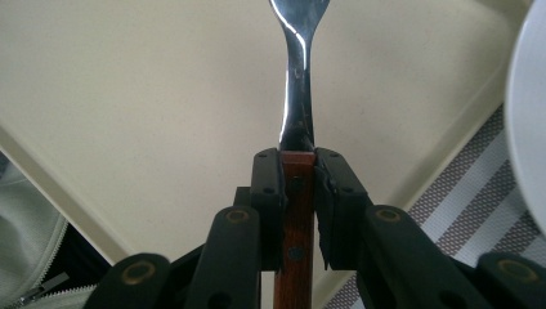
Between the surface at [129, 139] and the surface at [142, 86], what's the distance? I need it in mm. 40 millimeters
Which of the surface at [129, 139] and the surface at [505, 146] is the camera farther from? the surface at [129, 139]
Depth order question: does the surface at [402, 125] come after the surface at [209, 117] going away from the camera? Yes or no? no
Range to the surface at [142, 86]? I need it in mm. 202 millimeters
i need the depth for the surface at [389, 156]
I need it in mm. 161 millimeters
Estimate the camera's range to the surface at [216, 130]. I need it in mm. 188 millimeters
